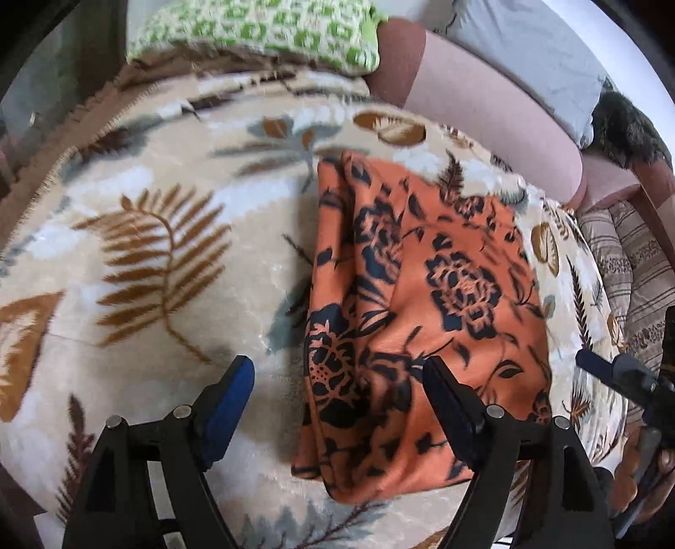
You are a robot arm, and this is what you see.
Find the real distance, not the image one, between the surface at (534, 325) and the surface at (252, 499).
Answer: around 10.2 inches
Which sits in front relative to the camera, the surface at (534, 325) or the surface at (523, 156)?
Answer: the surface at (534, 325)
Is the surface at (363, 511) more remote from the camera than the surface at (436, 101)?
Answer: no
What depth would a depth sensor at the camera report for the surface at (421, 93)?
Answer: around 16.4 inches
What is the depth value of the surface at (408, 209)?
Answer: around 7.5 inches
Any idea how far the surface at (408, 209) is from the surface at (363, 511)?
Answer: around 8.8 inches
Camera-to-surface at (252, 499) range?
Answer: around 4.3 inches
